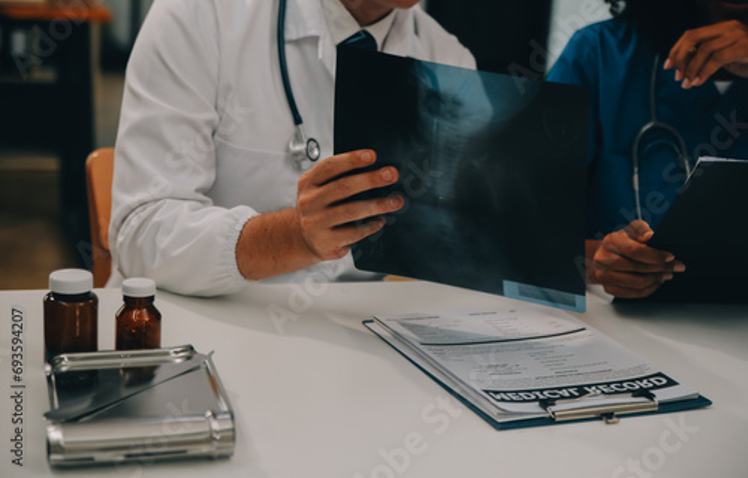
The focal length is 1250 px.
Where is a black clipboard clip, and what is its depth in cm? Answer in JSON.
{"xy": [599, 408], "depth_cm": 125.4}
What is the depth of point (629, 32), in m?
1.967
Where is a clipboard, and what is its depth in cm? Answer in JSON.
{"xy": [546, 407], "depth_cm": 124.8}
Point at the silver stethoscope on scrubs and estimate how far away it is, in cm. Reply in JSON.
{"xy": [655, 127], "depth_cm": 190.6}
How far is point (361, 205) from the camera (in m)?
1.410
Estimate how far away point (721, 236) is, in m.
1.483
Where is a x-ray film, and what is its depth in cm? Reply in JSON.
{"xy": [470, 175], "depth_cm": 141.0}
